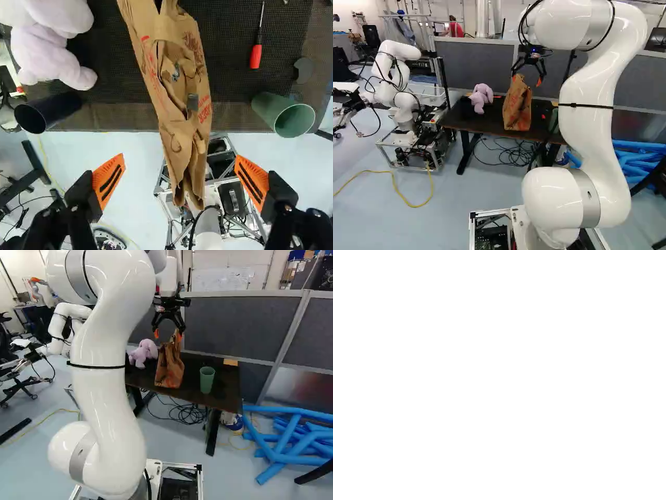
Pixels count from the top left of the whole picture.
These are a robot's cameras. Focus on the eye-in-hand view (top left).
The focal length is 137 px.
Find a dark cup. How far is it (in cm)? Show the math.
Location: (47, 112)
Edges: (45, 97), (53, 125)
Span in pixels = sqrt((53 - 45)^2 + (125 - 97)^2) = 29 px
Physical span: about 8.4 cm
Depth = focal length * physical span / span in pixels = 137 * 8.4 / 29 = 39.7 cm
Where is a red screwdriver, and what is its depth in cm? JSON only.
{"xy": [256, 55], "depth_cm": 38.4}
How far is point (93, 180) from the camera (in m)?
0.128
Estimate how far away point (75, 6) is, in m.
0.298
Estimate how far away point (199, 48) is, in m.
0.371
